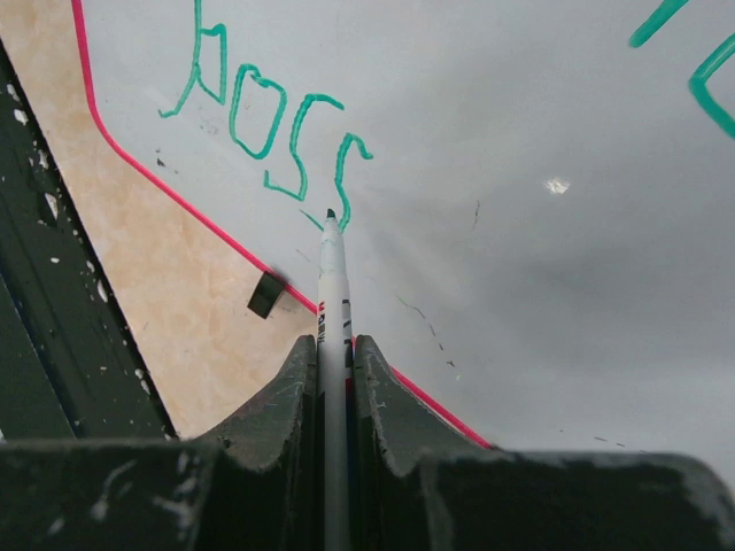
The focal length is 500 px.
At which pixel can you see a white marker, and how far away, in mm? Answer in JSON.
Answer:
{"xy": [332, 287], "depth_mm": 149}

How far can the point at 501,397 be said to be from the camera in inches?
8.87

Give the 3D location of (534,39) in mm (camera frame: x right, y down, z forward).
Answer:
(43, -60, 128)

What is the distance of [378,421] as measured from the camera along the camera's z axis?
0.081m

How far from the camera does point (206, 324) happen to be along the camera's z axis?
30.9 centimetres

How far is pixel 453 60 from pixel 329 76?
0.047 m

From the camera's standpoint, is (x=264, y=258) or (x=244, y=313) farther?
(x=244, y=313)

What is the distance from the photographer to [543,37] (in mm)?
127

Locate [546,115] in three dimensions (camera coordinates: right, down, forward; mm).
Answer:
(49, -44, 138)

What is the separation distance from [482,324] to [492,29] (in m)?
0.111

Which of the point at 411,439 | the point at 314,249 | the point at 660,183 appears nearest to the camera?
the point at 411,439

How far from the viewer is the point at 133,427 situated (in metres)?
0.321

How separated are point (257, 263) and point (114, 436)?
0.166 meters

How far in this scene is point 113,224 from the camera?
31.4 cm

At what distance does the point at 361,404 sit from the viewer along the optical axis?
0.091m

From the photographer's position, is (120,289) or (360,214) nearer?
(360,214)

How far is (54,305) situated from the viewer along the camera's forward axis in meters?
0.323

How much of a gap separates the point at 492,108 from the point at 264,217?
13.0 cm
